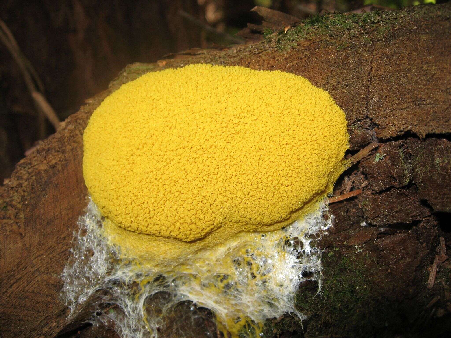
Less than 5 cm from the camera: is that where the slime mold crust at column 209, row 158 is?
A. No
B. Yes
A
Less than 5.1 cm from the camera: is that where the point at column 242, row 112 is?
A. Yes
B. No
B
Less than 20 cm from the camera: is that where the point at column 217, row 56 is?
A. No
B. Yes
B
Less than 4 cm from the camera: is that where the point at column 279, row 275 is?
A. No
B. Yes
A
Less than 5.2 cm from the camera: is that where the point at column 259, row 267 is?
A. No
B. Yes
A
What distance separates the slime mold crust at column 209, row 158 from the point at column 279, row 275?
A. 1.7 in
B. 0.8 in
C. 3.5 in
A
